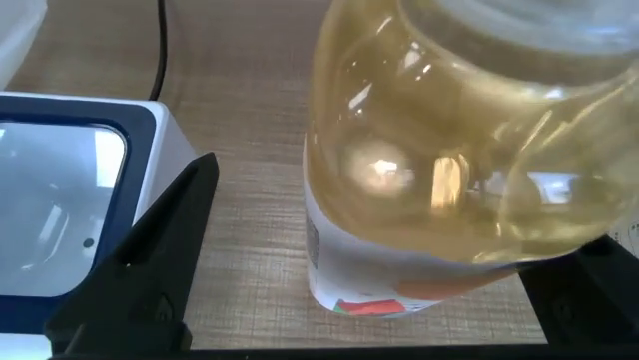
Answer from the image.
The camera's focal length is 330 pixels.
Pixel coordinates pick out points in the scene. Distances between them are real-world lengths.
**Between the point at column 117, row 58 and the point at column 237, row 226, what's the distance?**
16.4 centimeters

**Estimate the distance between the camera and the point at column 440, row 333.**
17.0 centimeters

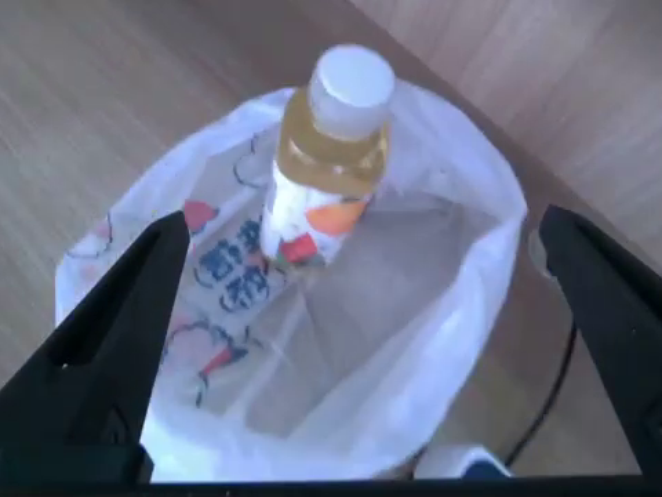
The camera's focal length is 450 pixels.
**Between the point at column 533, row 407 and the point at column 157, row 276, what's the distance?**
34.8 centimeters

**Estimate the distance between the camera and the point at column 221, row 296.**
32.9 centimeters

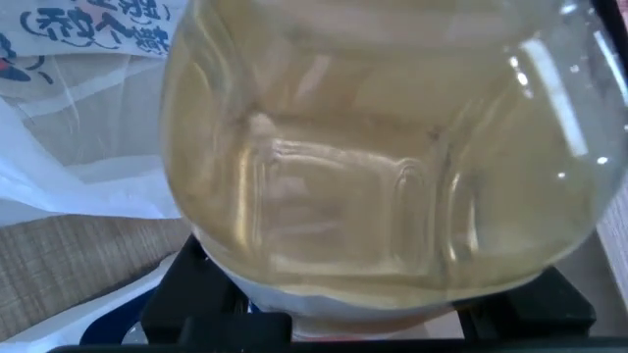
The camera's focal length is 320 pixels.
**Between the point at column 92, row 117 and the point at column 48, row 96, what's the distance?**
2.6 centimeters

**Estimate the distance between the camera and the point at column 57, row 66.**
21.4 centimeters

